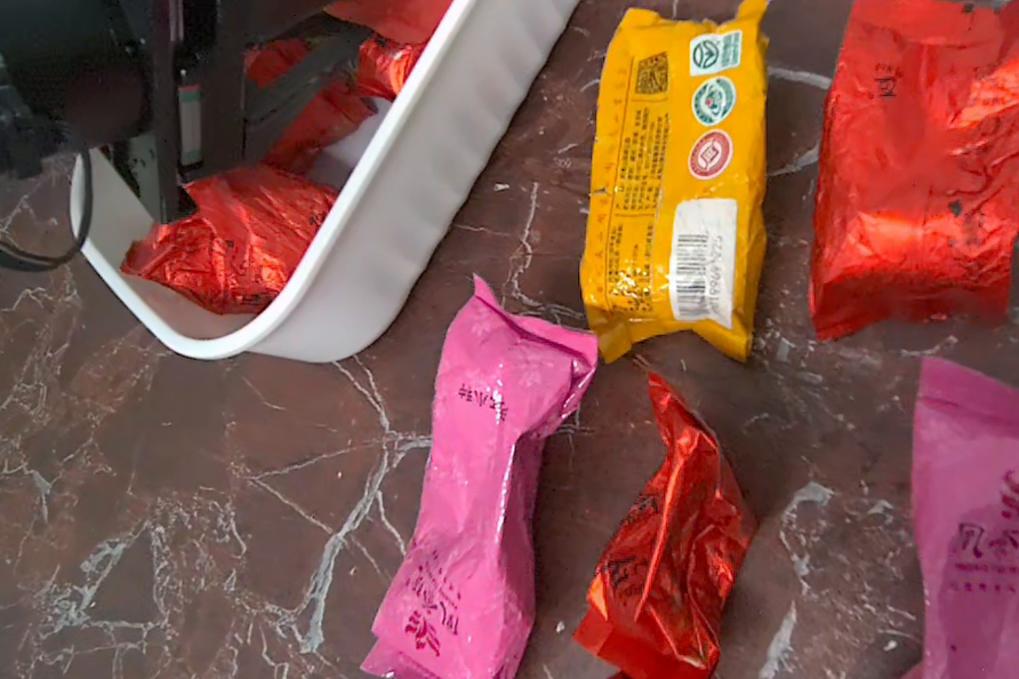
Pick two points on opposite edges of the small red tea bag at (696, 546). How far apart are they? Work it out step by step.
Actual size ≈ 3.9 cm
Endpoints: (618, 525), (743, 560)
Size in the image = √((743 − 618)² + (560 − 525)²) = 130 px
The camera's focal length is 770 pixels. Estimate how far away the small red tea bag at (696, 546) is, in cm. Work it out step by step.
Distance = focal length × actual size ÷ size in the image = 770 × 3.9 ÷ 130 = 23.1 cm
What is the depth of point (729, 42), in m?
0.242
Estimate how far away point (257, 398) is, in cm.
34.3
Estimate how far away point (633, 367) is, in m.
0.270
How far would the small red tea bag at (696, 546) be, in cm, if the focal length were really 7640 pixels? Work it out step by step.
Distance = focal length × actual size ÷ size in the image = 7640 × 3.9 ÷ 130 = 229.2 cm
